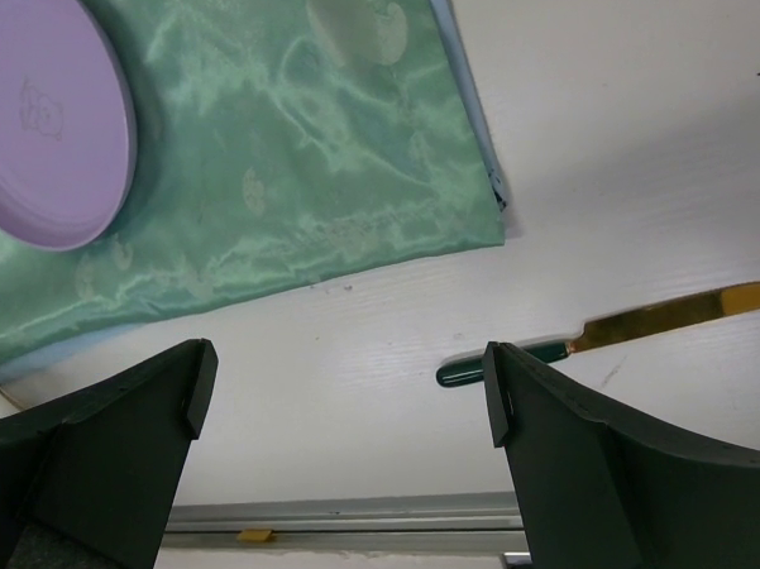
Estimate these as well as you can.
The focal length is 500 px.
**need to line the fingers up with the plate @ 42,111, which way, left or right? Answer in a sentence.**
The side of the gripper that the plate @ 42,111 is on is the left.

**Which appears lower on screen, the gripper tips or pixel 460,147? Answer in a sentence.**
The gripper tips are lower in the camera image.

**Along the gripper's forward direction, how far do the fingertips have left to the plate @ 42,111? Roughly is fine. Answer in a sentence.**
The along-axis distance from the fingertips to the plate @ 42,111 works out to 25 cm.

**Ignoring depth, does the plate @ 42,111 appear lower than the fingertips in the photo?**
No.

